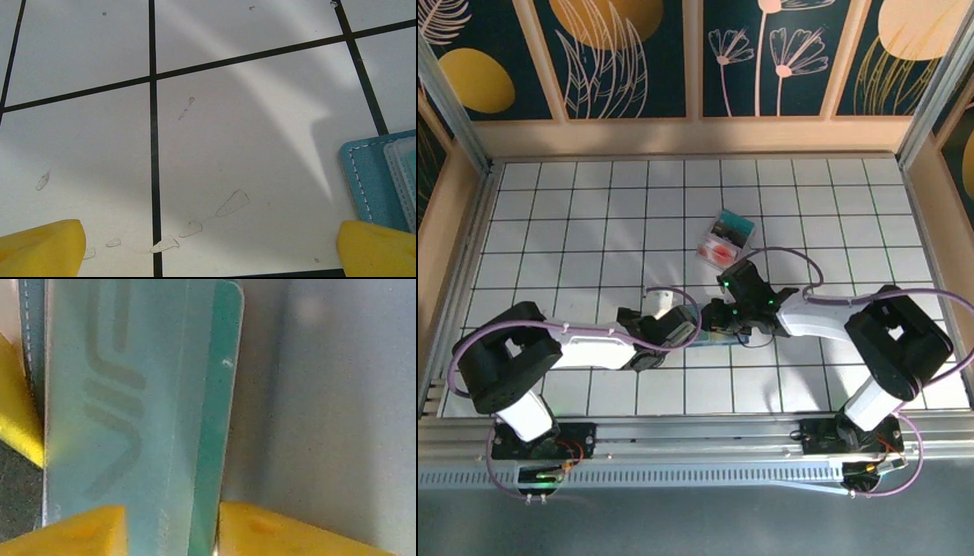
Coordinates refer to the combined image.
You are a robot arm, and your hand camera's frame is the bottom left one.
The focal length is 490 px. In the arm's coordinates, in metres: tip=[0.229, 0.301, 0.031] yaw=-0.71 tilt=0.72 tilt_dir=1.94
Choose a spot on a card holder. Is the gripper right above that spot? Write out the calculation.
Card holder: pixel (357, 406)
Going straight down, the gripper lands at: (180, 521)
Error right in the picture ≈ 0.029 m
Error up in the picture ≈ 0.025 m
Picture right, in the arm's axes = (cos(yaw), sin(yaw)) = (cos(-0.71), sin(-0.71)) = (0.758, -0.652)
Picture up, in the arm's axes = (-sin(yaw), cos(yaw)) = (0.652, 0.758)
Move = error right × picture right + error up × picture up = 0.029 × (0.758, -0.652) + 0.025 × (0.652, 0.758) = (0.038, 0.000) m
Target = tip + move = (0.229, 0.301) + (0.038, 0.000) = (0.267, 0.301) m
Distance to move = √(0.038² + 0.000²) = 0.038 m
Lined up (within 0.02 m)? 0.038 ≥ 0.02, so no
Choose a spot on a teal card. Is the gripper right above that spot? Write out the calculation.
Teal card: pixel (135, 406)
Going straight down, the gripper lands at: (180, 521)
Error right in the picture ≈ -0.011 m
Error up in the picture ≈ 0.022 m
Picture right, in the arm's axes = (cos(yaw), sin(yaw)) = (cos(-0.71), sin(-0.71)) = (0.758, -0.652)
Picture up, in the arm's axes = (-sin(yaw), cos(yaw)) = (0.652, 0.758)
Move = error right × picture right + error up × picture up = -0.011 × (0.758, -0.652) + 0.022 × (0.652, 0.758) = (0.006, 0.024) m
Target = tip + move = (0.229, 0.301) + (0.006, 0.024) = (0.235, 0.325) m
Distance to move = √(0.006² + 0.024²) = 0.025 m
Lined up (within 0.02 m)? 0.025 ≥ 0.02, so no
